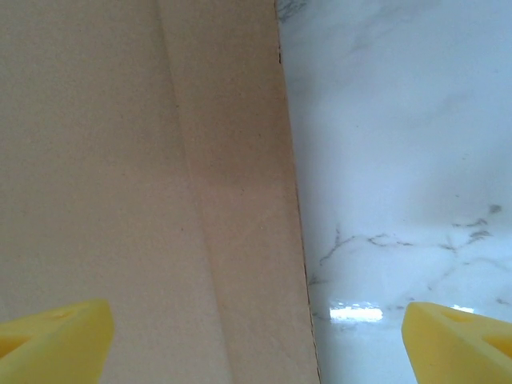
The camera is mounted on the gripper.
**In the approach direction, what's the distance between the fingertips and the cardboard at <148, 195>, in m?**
0.06

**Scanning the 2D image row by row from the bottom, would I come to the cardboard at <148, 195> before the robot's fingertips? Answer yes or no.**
no

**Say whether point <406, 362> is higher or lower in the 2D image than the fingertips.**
lower

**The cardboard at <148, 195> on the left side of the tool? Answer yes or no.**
yes

